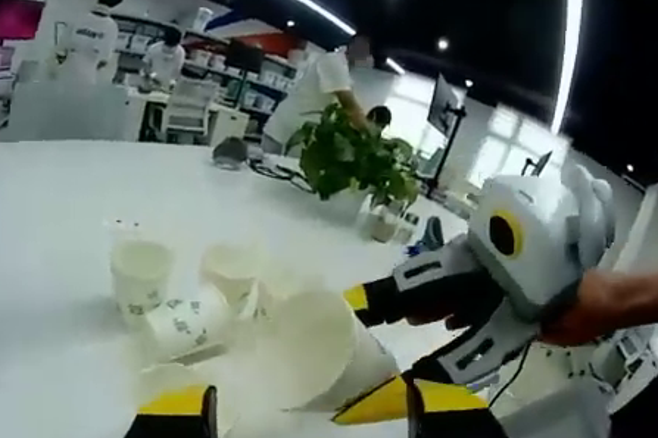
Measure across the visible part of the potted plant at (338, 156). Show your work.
Real span: about 38.7 cm
Endpoints: (296, 133), (414, 199)
Apparent span = sqrt((414 - 296)^2 + (199 - 133)^2) = 135 px
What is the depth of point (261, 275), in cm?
35.3
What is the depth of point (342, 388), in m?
0.145
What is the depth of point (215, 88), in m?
2.923
